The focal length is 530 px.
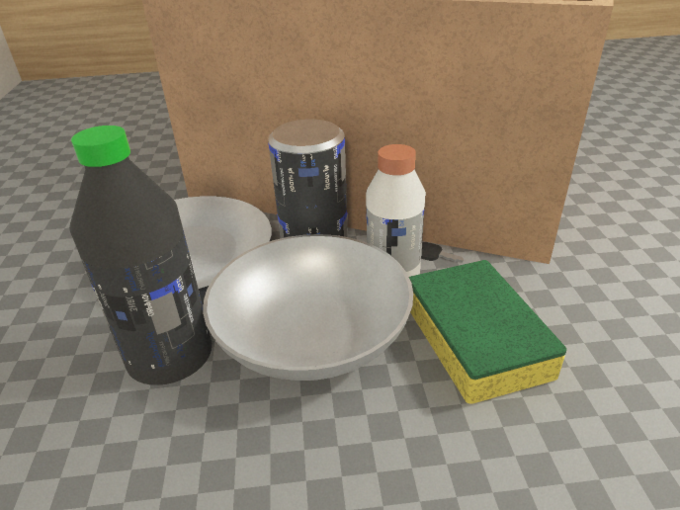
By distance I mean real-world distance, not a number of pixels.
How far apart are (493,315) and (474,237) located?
131mm

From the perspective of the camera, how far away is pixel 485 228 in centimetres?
50.3

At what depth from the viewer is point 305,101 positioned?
499mm

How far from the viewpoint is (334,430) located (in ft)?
1.174

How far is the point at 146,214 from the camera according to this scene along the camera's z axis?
32.9cm

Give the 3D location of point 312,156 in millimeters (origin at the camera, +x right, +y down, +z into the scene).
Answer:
(-22, -81, 441)

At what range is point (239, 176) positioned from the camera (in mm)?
579

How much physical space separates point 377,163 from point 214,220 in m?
0.186

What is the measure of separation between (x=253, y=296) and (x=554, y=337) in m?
0.239

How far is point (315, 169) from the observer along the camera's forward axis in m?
0.448

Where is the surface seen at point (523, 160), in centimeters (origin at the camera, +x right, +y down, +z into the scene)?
(15.5, -8.0, 45.3)

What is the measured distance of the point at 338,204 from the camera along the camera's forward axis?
480 millimetres

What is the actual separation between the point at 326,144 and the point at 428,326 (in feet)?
0.555

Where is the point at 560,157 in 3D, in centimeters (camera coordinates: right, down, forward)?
(18.1, -8.0, 44.0)

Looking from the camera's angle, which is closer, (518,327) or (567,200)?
(518,327)

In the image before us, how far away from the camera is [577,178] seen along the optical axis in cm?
63.1

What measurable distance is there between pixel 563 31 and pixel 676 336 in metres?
0.248

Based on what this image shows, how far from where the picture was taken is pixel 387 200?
0.432m

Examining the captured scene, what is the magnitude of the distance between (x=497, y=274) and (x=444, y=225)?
0.314 ft
